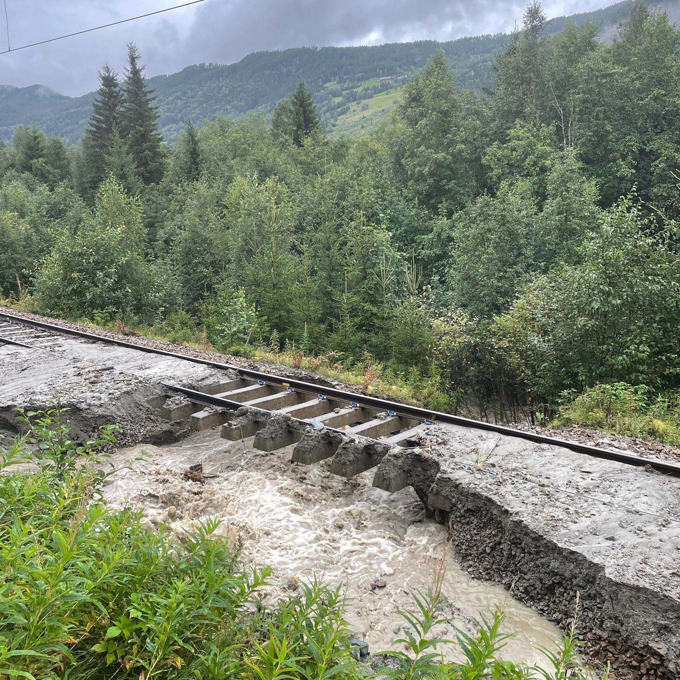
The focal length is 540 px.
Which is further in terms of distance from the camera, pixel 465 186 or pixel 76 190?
pixel 76 190

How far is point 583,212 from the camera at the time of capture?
2325 centimetres

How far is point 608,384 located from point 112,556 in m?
8.18

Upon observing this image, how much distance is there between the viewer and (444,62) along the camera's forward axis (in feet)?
134

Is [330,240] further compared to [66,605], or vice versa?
[330,240]

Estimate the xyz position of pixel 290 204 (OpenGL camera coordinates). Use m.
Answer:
(-2.61, 7.18, -28.47)

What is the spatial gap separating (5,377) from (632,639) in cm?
905

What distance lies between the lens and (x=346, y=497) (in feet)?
18.5

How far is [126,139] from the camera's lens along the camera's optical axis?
151 feet

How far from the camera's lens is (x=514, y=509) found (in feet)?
14.6

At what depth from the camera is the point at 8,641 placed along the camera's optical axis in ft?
7.40

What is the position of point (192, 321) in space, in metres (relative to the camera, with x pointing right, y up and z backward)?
(-5.69, 0.73, -20.77)

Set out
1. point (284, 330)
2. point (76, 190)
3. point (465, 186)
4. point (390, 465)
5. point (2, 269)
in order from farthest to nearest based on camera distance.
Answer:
point (76, 190) > point (465, 186) > point (2, 269) > point (284, 330) > point (390, 465)

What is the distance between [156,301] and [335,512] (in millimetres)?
16429

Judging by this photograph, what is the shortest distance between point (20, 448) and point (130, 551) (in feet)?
13.2

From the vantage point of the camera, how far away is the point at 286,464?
20.5 feet

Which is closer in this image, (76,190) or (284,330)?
(284,330)

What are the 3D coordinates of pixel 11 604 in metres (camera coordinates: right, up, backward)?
(-1.47, -1.19, -2.41)

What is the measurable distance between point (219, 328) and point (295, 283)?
187 inches

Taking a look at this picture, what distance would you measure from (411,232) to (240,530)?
28.5m

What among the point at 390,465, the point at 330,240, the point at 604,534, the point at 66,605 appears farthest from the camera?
the point at 330,240

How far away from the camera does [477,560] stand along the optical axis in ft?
14.8

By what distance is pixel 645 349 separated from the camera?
9297mm
